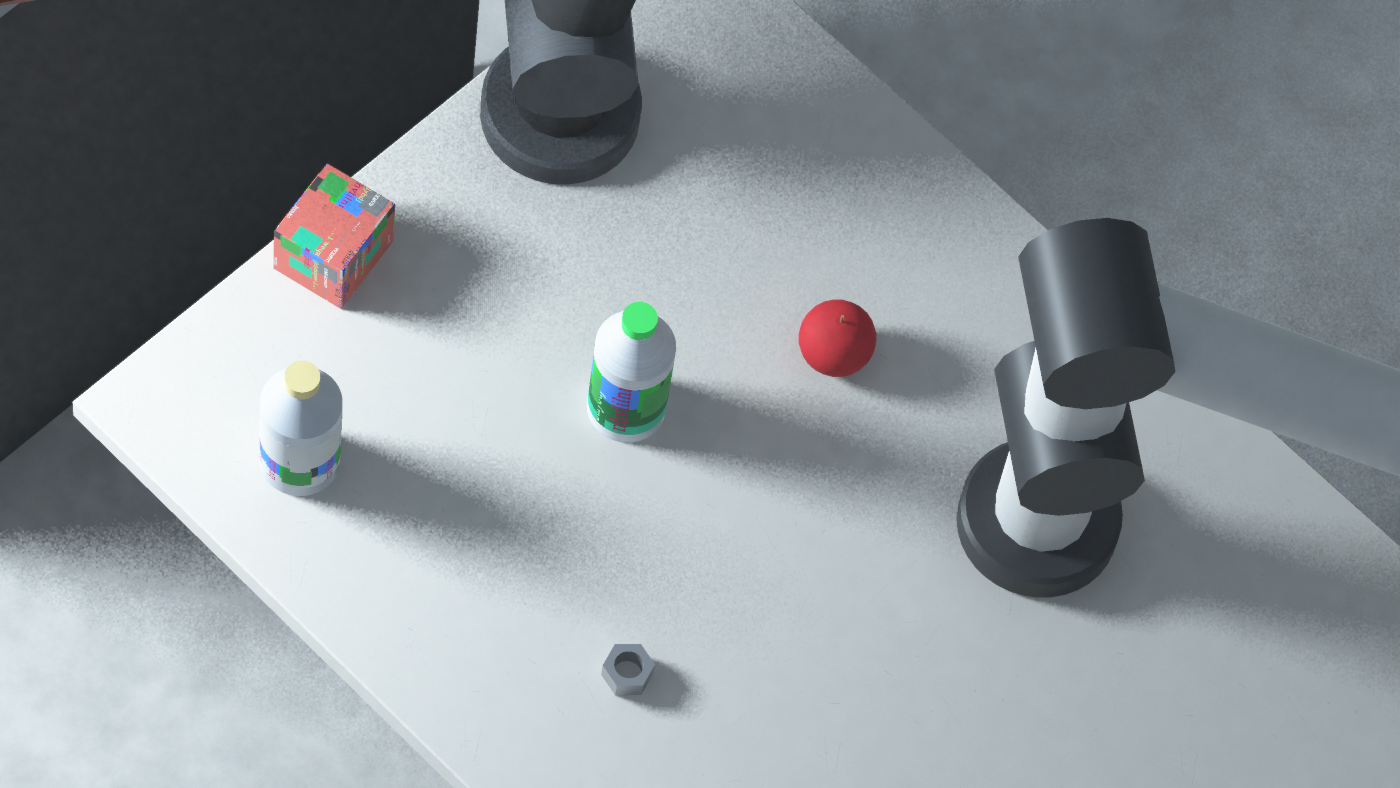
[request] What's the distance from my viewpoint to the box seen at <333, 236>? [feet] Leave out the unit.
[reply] 14.9
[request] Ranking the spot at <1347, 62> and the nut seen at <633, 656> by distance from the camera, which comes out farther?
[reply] spot at <1347, 62>
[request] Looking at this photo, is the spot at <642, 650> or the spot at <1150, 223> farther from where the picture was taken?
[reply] spot at <1150, 223>
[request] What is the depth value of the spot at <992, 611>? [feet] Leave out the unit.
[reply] 14.8
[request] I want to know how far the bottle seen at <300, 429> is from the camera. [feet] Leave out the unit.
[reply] 14.4
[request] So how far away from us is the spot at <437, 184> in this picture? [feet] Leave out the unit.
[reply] 15.3
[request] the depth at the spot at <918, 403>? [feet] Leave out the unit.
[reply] 15.1
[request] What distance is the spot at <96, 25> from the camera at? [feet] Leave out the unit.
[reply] 15.3
